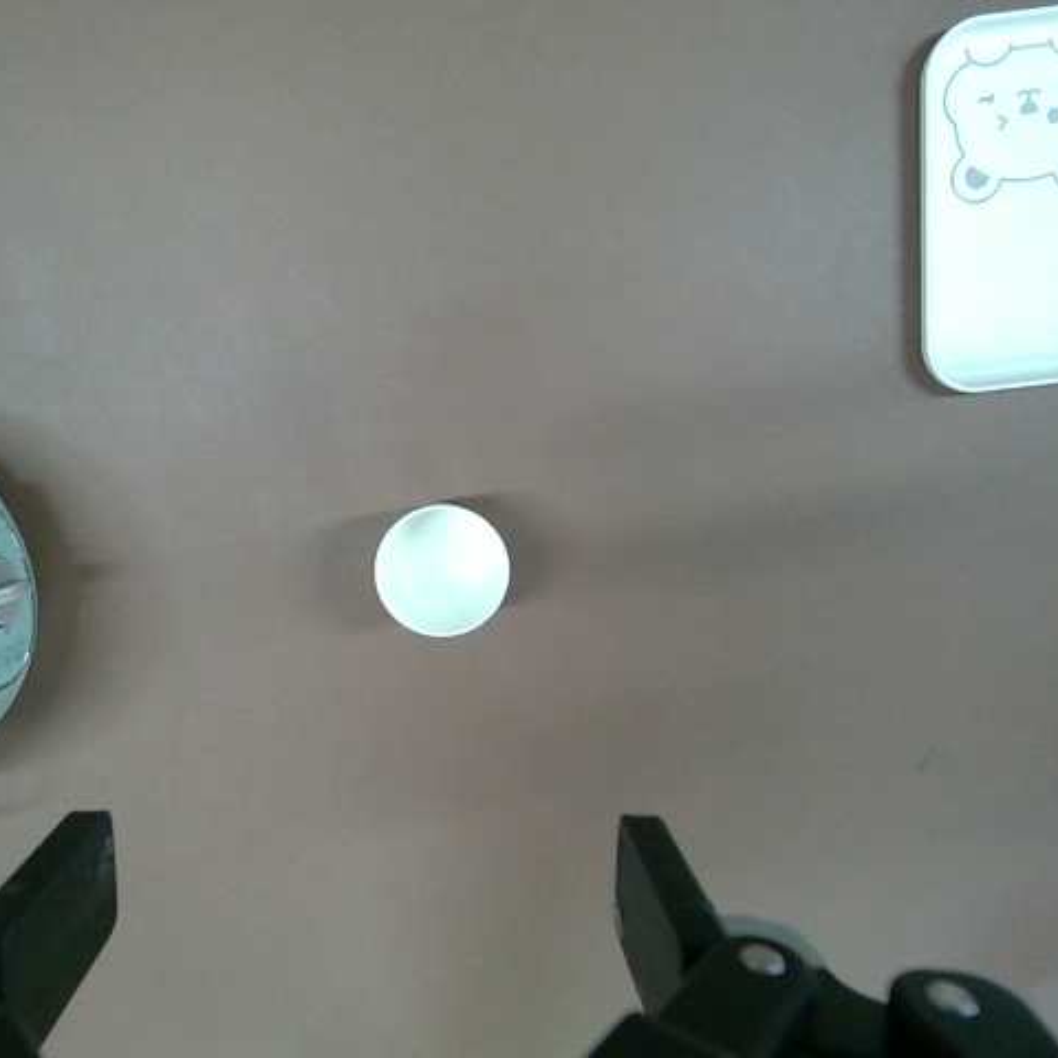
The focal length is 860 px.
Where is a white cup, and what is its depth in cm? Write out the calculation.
Pixel: (444, 560)
Edge pixels: (375, 570), (508, 570)
Size in the image = 508 - 375 = 133 px
Real size ≈ 7.6 cm
Distance from the camera = focal length * real size / size in the image = 860 * 7.6 / 133 = 49.1 cm
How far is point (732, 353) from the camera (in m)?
0.548
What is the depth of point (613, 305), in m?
0.543
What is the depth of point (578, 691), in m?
0.589
